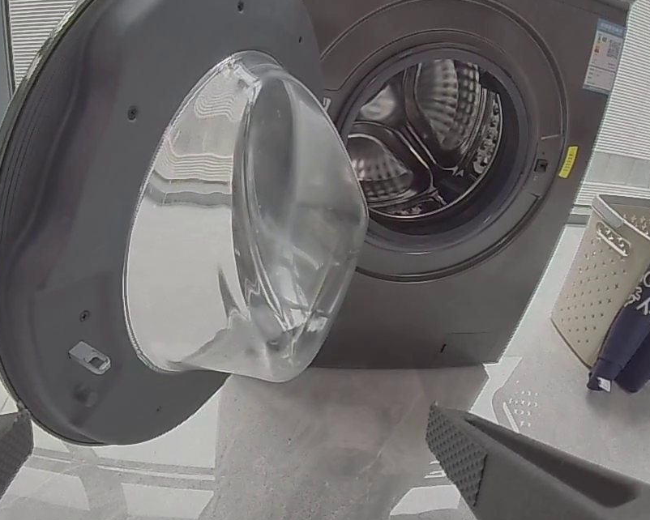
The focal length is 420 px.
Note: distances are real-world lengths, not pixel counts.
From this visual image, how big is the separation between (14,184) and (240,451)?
0.621m

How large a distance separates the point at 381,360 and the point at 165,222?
693 mm

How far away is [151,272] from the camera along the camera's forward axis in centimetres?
25.1

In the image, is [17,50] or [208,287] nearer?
[208,287]

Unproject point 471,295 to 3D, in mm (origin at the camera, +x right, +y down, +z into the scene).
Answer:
(273, 68, 796)

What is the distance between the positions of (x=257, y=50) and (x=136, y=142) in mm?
147

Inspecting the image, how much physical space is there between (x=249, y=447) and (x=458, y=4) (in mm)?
739

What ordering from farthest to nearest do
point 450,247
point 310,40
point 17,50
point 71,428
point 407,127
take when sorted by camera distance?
1. point 17,50
2. point 450,247
3. point 407,127
4. point 310,40
5. point 71,428

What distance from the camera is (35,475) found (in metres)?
0.528

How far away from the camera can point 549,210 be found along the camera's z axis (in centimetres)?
71.8

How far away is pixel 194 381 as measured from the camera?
0.383m

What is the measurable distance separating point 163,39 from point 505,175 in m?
0.616

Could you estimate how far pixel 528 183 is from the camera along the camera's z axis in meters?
0.684

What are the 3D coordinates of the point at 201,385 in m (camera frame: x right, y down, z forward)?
(-0.119, 0.128, 0.405)

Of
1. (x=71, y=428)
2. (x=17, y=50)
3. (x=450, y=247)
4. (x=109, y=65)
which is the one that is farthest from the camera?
(x=17, y=50)

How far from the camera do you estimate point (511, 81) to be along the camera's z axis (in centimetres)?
57.9

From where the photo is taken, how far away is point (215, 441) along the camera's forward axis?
678mm

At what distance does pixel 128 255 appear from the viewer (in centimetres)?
24.2

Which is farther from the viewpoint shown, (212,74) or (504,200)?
(504,200)

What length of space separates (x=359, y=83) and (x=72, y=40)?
443mm

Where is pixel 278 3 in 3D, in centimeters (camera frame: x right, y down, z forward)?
(-3.1, -21.3, 31.3)

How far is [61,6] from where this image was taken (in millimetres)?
951
